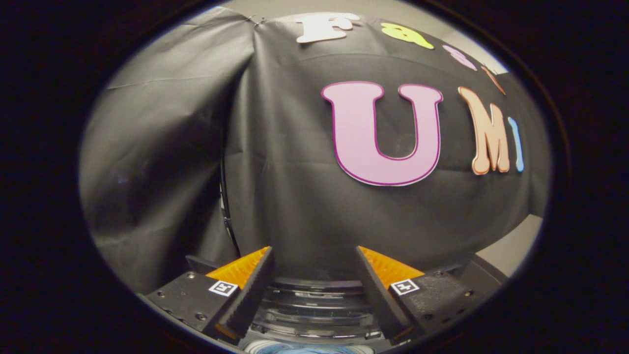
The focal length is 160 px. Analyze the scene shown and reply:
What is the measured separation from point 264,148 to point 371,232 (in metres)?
0.36

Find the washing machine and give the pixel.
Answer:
(314, 305)

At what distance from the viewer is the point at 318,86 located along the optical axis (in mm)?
338

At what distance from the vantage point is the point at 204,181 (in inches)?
11.10

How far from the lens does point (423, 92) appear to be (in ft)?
0.87

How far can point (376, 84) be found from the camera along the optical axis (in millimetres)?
299

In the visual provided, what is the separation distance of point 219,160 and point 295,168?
0.18 m

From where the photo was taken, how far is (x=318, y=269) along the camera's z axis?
1.360 ft

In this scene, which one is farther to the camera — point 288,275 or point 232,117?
point 288,275

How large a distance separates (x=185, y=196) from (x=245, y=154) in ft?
0.54

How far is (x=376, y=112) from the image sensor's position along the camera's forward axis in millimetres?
320

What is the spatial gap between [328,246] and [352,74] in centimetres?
51.8

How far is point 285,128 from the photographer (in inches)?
14.72

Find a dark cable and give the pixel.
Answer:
(226, 216)

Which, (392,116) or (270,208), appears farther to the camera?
(270,208)

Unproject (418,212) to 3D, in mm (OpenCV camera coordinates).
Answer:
(252, 84, 344)

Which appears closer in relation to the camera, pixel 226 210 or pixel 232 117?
pixel 232 117

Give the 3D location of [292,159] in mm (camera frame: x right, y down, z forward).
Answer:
(-64, -68, 385)

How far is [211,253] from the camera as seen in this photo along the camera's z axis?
26.9 centimetres

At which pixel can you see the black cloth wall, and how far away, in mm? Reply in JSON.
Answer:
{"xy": [295, 196], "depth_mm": 394}
